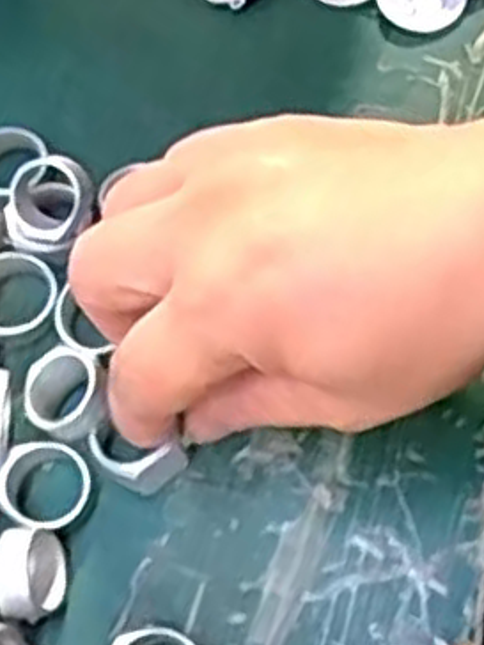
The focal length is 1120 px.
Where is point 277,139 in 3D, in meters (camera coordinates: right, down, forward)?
(0.008, -0.044, 0.264)

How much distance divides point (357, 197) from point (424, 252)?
20mm

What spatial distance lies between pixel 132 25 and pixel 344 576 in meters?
0.20

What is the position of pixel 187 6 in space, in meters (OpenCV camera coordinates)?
(-0.019, -0.109, 0.376)

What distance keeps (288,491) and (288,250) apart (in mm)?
85

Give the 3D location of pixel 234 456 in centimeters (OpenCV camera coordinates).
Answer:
(-0.2, 3.5, 30.6)

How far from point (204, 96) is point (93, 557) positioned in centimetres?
15.0

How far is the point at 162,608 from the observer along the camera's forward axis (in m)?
0.29

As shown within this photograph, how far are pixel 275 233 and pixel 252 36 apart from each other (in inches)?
5.78

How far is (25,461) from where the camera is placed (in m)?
0.31

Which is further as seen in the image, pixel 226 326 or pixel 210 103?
pixel 210 103

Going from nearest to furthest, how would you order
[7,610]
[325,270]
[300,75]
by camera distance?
[325,270] < [7,610] < [300,75]

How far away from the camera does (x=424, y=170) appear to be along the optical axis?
249 millimetres

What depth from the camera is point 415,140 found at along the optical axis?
0.26 metres

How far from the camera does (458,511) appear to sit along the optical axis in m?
0.29

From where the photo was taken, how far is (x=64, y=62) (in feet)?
1.24

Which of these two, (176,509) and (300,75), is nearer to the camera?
(176,509)

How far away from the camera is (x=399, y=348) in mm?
241

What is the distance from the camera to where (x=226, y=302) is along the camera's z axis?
23.8 cm

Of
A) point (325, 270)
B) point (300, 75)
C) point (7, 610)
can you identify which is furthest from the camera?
point (300, 75)

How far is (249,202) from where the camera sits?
247mm

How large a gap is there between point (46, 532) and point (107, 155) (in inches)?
4.83
